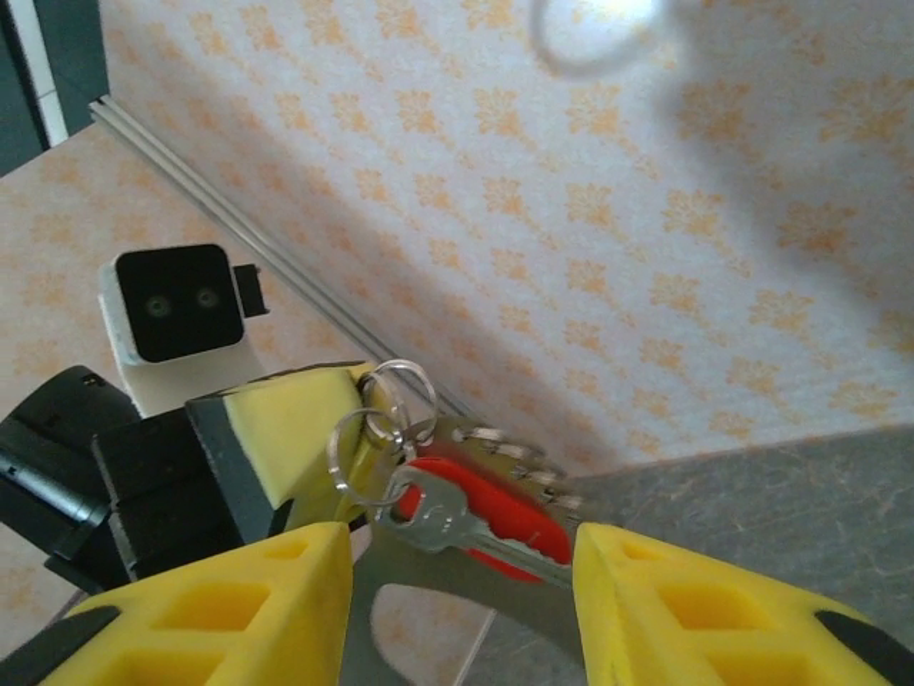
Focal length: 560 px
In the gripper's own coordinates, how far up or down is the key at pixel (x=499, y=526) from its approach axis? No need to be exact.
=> 2 cm down
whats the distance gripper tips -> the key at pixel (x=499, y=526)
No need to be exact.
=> roughly 3 cm
